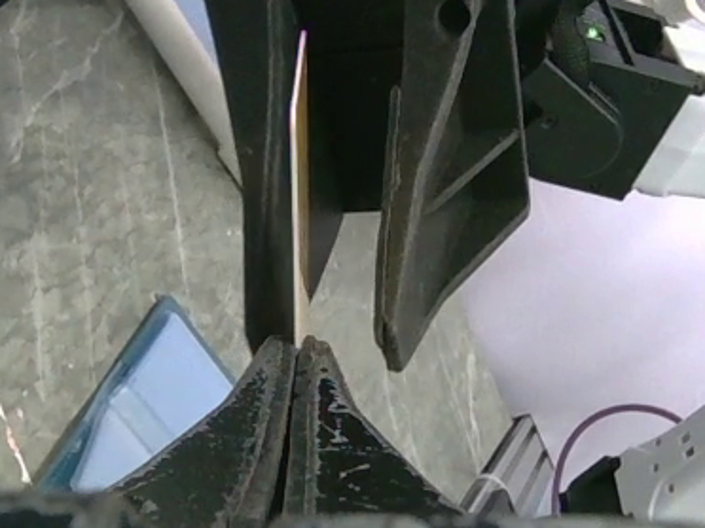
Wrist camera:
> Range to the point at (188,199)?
18.8 inches
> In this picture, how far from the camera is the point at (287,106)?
7.8 inches
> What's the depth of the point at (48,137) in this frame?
15.5 inches
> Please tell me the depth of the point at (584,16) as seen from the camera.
12.5 inches
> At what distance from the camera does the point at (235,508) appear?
2.9 inches
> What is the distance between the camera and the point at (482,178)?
8.8 inches
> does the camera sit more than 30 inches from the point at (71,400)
no
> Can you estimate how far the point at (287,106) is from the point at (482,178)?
2.3 inches
